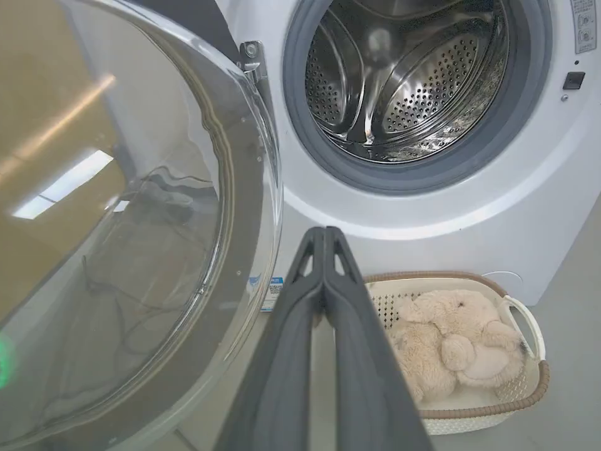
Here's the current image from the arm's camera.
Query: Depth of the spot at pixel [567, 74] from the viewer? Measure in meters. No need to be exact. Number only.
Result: 0.34
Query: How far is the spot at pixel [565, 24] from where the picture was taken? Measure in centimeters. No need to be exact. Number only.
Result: 31
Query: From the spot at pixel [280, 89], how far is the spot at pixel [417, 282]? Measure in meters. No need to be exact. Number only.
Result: 0.40
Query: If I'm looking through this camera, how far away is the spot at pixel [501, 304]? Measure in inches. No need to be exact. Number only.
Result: 19
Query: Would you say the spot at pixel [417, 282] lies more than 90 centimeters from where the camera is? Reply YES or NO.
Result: NO
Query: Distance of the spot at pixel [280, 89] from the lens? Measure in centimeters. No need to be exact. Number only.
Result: 41
